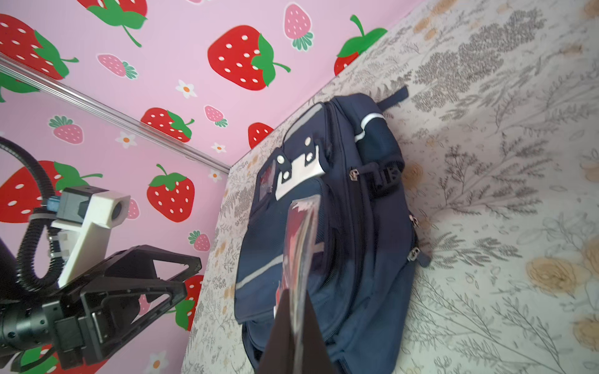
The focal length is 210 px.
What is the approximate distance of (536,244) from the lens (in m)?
0.189

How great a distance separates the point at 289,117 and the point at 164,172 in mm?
543

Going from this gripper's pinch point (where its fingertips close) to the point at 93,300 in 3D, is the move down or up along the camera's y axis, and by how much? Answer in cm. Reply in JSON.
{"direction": "down", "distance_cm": 4.7}

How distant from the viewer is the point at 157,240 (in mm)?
745

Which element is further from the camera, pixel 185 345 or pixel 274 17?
pixel 185 345

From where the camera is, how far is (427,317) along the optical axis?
9.01 inches

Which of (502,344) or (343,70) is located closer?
(502,344)

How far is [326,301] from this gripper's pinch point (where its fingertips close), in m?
0.158

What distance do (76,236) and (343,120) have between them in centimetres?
35.9

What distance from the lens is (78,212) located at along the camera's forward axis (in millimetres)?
202

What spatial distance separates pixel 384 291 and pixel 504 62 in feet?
0.990

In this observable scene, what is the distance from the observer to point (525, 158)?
0.215 meters

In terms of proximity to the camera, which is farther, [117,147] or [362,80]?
[117,147]

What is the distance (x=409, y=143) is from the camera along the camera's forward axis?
320 mm

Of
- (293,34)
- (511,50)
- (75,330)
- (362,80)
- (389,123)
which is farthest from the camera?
(293,34)

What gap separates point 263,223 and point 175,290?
0.577 feet

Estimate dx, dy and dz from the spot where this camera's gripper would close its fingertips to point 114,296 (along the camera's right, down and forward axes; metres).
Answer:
(-0.163, 0.046, 0.095)

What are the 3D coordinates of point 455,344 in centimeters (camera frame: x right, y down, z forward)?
(15.6, 14.9, 20.5)

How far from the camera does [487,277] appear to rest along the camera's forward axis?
0.205m

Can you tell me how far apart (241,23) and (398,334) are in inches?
24.79

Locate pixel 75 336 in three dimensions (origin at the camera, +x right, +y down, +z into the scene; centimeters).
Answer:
(-18.9, 12.4, 18.0)

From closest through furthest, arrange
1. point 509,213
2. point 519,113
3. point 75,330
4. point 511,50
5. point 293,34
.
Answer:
point 75,330
point 509,213
point 519,113
point 511,50
point 293,34

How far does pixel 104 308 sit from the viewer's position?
0.187m

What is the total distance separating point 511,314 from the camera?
0.186 metres

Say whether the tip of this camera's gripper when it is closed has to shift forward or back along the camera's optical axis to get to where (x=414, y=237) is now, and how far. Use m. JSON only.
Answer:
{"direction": "forward", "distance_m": 0.138}

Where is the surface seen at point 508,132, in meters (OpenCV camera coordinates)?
(0.236, -0.051, 0.233)

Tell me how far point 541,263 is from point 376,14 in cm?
49.9
